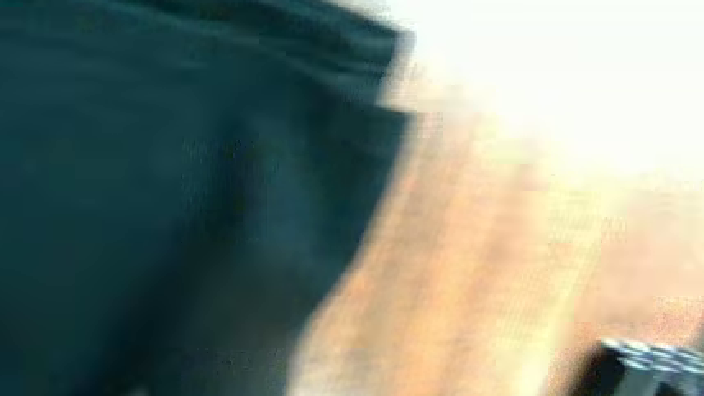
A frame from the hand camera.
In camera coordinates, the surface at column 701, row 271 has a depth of 24 centimeters.
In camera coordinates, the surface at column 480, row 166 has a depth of 19 centimeters.
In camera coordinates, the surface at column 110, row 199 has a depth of 16 centimeters.
